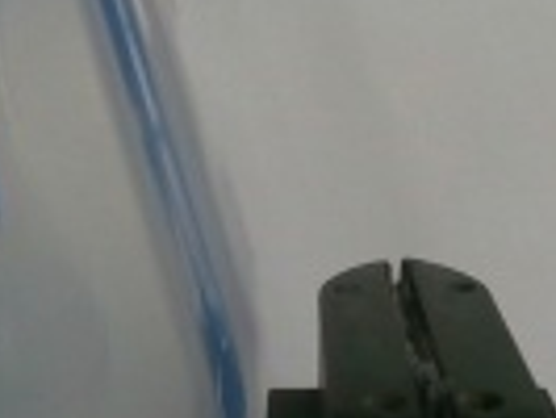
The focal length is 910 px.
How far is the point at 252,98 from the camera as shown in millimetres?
189

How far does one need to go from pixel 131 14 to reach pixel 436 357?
0.407 ft

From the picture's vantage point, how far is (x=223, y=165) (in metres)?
0.187

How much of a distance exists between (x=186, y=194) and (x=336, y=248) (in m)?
0.032

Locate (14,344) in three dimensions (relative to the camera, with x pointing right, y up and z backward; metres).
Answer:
(-0.052, -0.027, -0.181)

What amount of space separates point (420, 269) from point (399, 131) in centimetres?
8.0

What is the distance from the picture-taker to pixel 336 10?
7.55 inches

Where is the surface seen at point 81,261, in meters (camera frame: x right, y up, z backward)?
(-0.039, -0.011, -0.183)

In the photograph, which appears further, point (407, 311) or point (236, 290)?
point (236, 290)

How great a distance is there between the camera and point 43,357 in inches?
7.10

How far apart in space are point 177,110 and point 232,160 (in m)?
0.015

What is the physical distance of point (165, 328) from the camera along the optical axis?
182 millimetres

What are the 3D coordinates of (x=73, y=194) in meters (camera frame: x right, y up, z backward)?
(-0.041, 0.003, -0.185)

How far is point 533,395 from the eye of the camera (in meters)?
0.080

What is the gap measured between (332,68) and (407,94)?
0.016 metres

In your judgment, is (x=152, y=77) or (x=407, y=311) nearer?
(x=407, y=311)

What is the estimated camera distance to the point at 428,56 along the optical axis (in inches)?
7.51

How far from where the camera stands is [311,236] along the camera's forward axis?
0.185 m

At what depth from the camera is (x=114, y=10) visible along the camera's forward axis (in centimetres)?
19.0

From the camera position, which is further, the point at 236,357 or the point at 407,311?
the point at 236,357

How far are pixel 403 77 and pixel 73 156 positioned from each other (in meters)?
0.069
